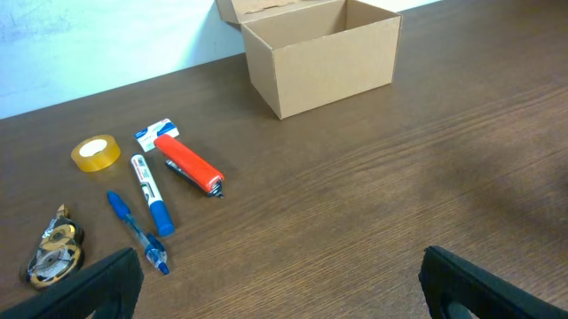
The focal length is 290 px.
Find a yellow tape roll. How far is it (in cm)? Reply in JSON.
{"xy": [95, 153], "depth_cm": 36.7}
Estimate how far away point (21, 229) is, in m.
0.311
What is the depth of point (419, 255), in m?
0.242
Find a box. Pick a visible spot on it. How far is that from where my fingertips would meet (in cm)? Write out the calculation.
Where the fingertips would meet: at (281, 262), depth ~ 9.5 cm
Box: at (322, 42), depth ~ 36.4 cm
Forward = object depth - fingertip depth = 36.4 - 9.5 = 26.9 cm
Right of the fingertips ~ 4.9 cm
Down from the fingertips ~ -18.3 cm
Straight-line distance = sqrt(forward**2 + right**2 + down**2) = sqrt(26.9**2 + 4.9**2 + (-18.3)**2) = 32.9 cm
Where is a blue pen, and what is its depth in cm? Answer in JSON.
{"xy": [154, 252], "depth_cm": 26.1}
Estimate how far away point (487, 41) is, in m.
0.528
